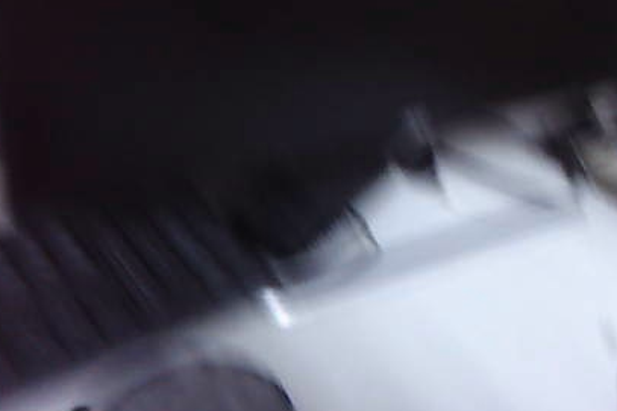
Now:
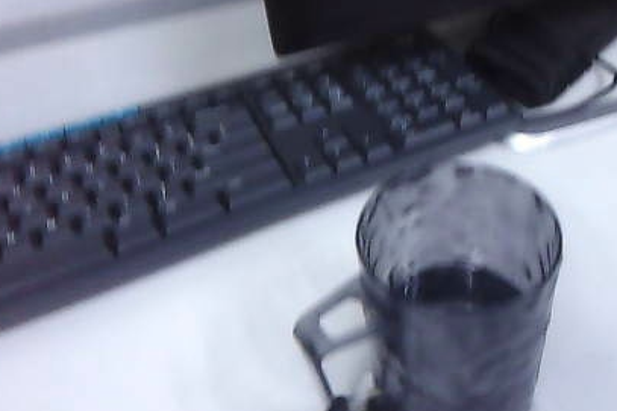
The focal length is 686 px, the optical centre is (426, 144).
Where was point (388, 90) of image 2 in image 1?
[135, 252]
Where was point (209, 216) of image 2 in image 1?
out of view
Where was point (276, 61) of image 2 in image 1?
[6, 218]
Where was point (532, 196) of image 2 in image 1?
[271, 378]
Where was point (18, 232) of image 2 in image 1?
out of view
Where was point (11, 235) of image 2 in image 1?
out of view
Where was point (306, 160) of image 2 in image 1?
[31, 335]
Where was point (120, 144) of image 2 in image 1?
out of view
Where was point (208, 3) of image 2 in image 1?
out of view
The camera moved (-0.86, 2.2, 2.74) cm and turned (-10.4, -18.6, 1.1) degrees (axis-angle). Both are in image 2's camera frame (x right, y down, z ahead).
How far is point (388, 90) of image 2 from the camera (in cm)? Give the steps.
In image 1: (135, 252)
Lens distortion: small
Without the rotation = (135, 252) rotated by (10.4, 18.6, -1.1) degrees = (376, 125)
Shift in y = 125 - 90 = 35 px
Pixels from centre = 125 - 144 = -19 px
Depth = (focal length * move down - pixels from centre * move ahead) / shift = (686 * 2.2 - (-19) * 2.74) / 35 = (1509.2 - (-52.06)) / 35 = 1561.26 / 35 = 44.6 cm
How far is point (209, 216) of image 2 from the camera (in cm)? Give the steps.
In image 1: out of view, so can't triangulate
Depth by eye: about 36.4 cm
